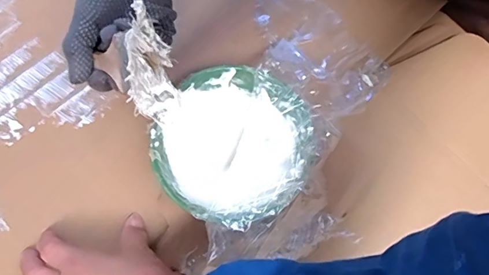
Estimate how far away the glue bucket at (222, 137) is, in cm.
36.1
